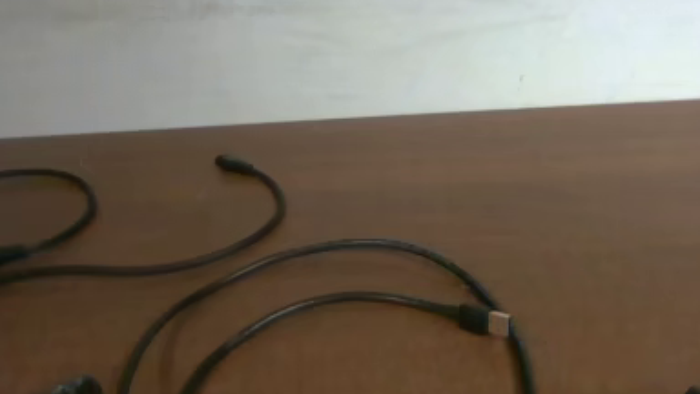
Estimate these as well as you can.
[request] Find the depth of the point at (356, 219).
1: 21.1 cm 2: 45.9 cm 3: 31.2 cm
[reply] 2
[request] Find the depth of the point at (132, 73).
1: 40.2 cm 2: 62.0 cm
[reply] 2
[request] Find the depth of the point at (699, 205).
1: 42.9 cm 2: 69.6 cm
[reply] 1
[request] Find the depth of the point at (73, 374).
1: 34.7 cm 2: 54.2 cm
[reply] 1
